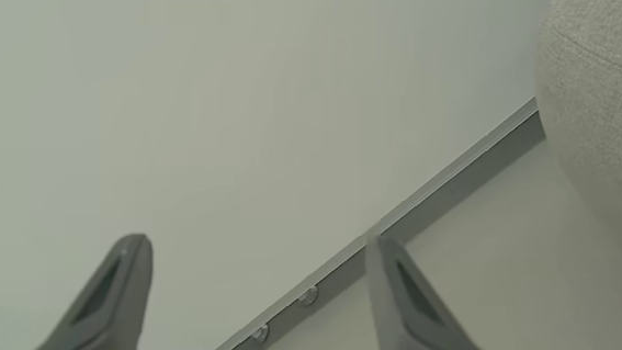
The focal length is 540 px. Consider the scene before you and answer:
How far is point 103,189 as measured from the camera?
0.678m

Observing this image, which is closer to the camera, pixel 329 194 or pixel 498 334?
pixel 498 334

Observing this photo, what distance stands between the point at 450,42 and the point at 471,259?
0.916 feet

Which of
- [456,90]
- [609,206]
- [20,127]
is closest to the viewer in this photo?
[609,206]

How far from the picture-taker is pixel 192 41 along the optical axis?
24.10 inches

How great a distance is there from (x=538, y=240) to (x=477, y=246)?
0.258ft

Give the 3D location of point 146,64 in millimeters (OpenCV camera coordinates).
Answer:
(-190, -129, 613)

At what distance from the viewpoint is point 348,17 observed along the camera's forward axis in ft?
2.081

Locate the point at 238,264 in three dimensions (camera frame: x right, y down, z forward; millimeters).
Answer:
(-106, 133, 779)

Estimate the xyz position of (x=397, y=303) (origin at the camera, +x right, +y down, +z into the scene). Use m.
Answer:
(0.015, 0.022, 0.093)

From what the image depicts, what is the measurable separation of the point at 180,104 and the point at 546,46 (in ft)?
1.332

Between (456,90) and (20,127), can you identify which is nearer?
(20,127)

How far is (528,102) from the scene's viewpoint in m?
0.732

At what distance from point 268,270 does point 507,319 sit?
0.325 meters

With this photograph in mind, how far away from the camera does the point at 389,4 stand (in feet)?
2.092

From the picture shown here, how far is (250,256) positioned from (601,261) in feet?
1.410

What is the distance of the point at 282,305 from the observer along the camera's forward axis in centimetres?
83.1

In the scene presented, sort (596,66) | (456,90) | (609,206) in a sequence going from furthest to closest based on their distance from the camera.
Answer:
(456,90) > (609,206) > (596,66)

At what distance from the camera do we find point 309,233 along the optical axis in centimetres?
77.3

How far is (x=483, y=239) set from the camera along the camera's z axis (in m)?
0.742

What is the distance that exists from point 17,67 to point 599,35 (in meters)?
0.558

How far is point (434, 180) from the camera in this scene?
0.766 meters
